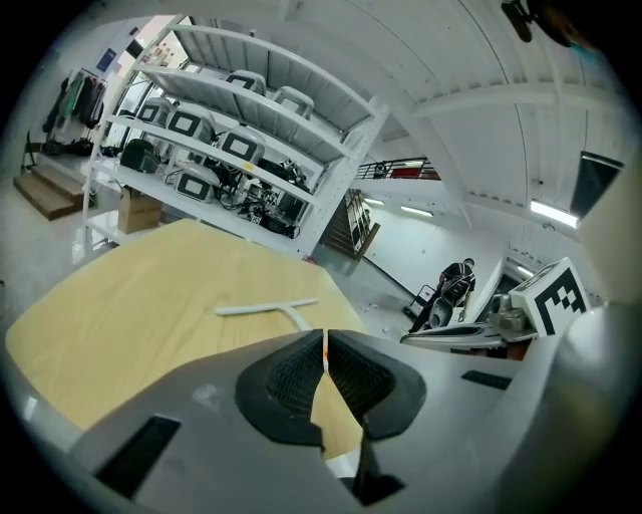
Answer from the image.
distance from camera to point 430,149:
163 centimeters.
depth at the squeegee at 268,307:
26 centimeters.
the squeegee at 268,307 to point 409,278 straight line:
461 centimeters.
distance from camera to point 407,268:
417 centimeters.
